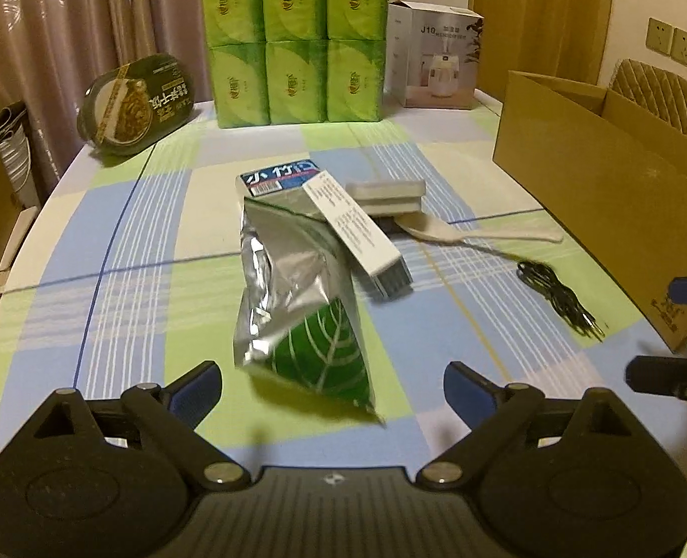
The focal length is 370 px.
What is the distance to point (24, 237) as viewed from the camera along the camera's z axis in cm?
84.5

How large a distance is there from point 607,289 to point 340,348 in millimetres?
260

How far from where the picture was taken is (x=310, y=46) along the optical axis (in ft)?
1.41

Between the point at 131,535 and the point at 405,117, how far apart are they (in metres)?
0.60

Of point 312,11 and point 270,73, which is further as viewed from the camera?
point 270,73

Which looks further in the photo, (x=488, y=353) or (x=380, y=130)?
(x=380, y=130)

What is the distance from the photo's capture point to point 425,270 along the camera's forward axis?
0.976ft

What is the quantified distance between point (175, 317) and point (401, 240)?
0.20 m

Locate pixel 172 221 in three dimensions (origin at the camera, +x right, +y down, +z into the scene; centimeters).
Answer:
(-16.8, -5.6, 33.6)

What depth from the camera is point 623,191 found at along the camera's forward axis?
0.26 metres

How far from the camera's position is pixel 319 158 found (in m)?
0.43

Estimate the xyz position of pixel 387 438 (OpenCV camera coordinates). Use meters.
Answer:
(0.024, 0.088, 0.193)

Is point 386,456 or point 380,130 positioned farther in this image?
point 380,130

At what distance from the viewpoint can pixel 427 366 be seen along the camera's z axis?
23.0 centimetres

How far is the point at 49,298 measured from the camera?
254 millimetres

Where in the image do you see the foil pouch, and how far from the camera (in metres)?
[300,307], 0.205 metres

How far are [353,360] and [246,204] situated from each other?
0.15 meters

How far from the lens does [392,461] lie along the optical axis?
0.601 feet
